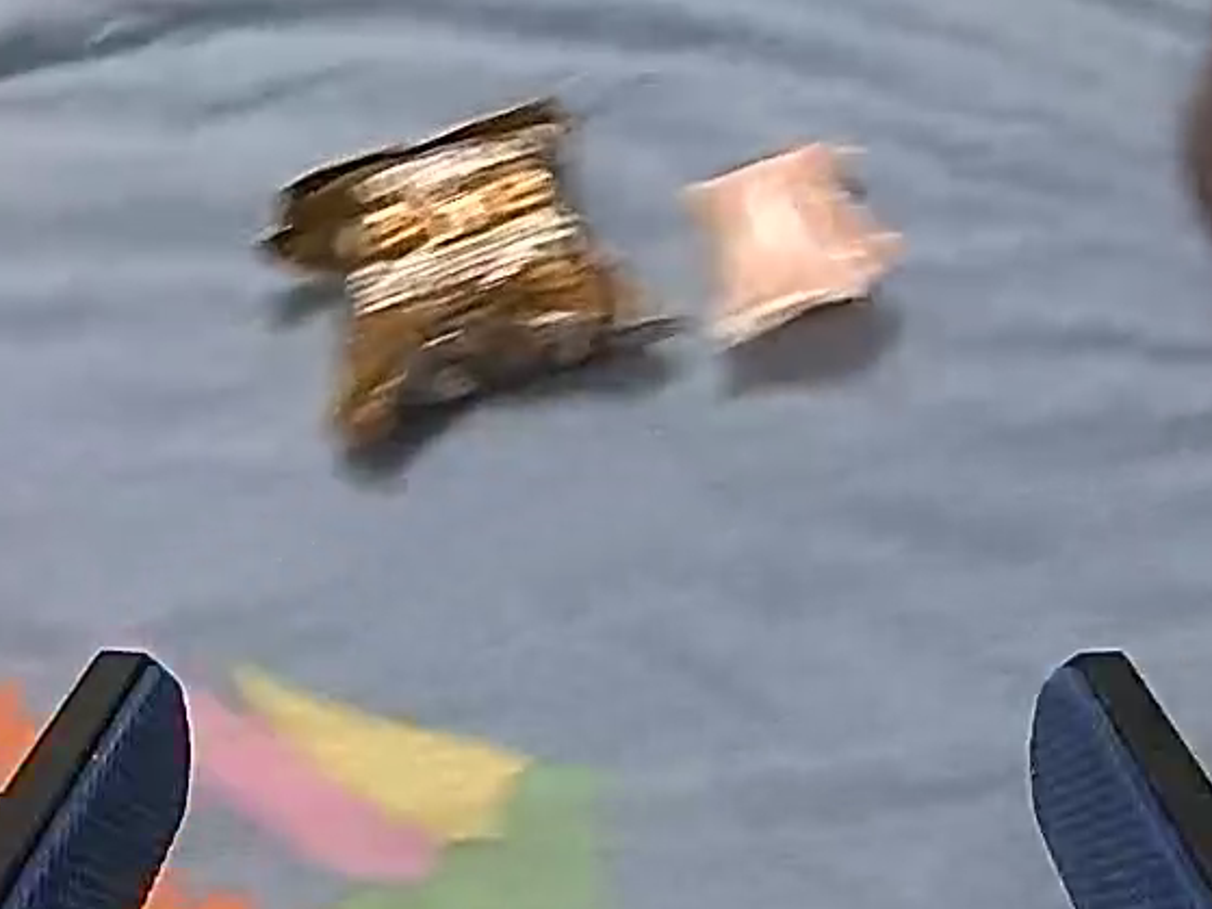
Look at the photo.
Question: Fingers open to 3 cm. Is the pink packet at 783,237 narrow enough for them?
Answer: No.

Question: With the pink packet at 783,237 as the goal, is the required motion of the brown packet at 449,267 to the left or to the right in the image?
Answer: Right.

